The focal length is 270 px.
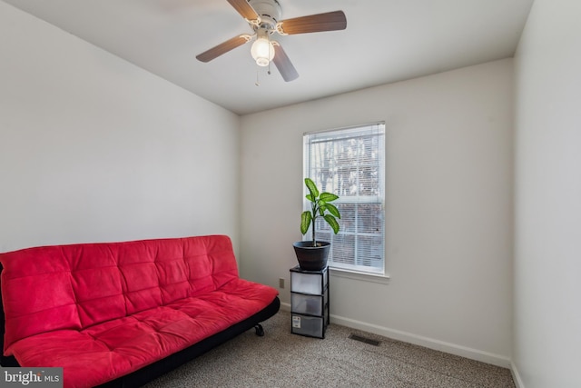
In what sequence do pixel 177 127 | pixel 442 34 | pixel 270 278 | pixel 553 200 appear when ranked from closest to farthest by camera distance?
1. pixel 553 200
2. pixel 442 34
3. pixel 177 127
4. pixel 270 278

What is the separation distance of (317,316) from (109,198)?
6.88 feet

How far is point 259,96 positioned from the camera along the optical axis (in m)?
2.99

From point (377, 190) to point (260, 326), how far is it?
5.75 ft

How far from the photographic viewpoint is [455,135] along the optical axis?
2.30 metres

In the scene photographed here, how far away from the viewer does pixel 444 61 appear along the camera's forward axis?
2.20 m

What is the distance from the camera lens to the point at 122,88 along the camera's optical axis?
7.49ft

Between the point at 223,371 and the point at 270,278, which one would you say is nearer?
the point at 223,371

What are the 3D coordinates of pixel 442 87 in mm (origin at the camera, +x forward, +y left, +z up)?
(2369, -1348, 941)

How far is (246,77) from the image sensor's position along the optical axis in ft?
8.38

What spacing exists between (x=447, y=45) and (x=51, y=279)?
3139 millimetres

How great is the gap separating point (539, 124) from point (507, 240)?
3.38ft

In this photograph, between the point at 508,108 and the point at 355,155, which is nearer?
the point at 508,108

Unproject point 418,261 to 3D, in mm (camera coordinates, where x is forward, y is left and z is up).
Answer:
(2439, -1164, -613)

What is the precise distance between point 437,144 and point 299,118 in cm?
150

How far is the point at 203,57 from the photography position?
1.80m

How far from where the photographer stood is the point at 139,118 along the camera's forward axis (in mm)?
2430

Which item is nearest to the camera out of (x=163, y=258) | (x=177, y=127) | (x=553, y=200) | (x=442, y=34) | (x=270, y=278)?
(x=553, y=200)

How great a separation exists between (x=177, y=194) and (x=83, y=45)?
141cm

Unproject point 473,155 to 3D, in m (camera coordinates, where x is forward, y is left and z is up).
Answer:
(2.23, -1.53, 0.32)

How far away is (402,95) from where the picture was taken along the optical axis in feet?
8.36

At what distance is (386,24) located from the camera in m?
1.79

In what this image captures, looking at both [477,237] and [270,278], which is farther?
[270,278]
